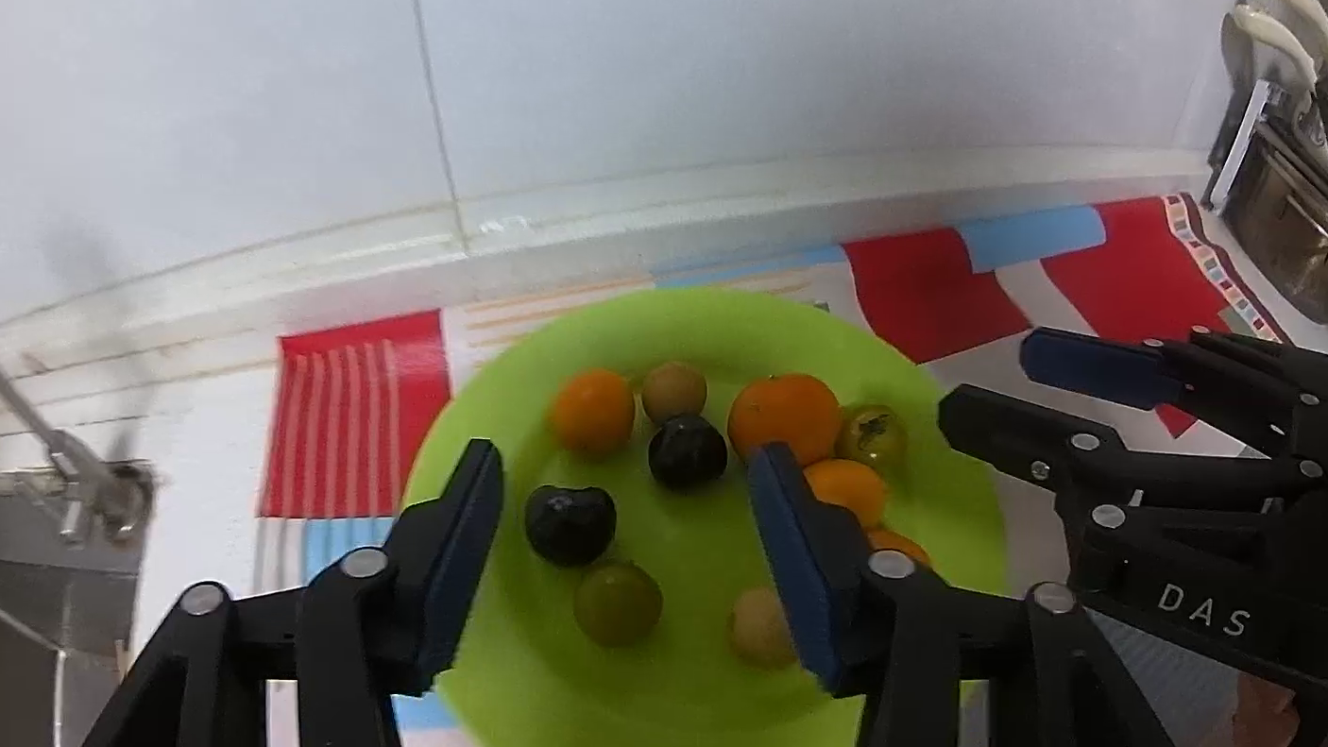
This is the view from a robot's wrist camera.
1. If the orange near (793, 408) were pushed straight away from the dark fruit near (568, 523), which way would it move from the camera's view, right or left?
right
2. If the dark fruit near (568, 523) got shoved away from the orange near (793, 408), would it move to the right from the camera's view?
no
